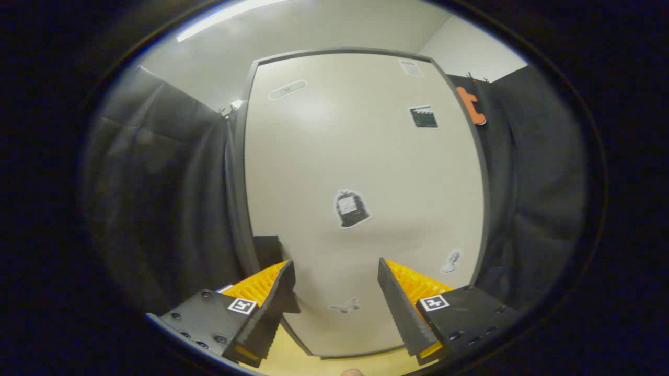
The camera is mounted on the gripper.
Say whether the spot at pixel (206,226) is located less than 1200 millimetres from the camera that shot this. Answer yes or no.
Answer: Yes
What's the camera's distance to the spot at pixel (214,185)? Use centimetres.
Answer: The depth of the spot at pixel (214,185) is 67.5 centimetres.
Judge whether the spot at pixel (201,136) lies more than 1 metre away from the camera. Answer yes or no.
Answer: No
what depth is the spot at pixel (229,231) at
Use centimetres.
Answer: Looking through the camera, the spot at pixel (229,231) is about 70.6 centimetres away.
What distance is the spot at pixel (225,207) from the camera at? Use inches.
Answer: The camera is separated from the spot at pixel (225,207) by 28.2 inches.
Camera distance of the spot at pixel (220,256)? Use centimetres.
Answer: The spot at pixel (220,256) is at a depth of 60.8 centimetres.
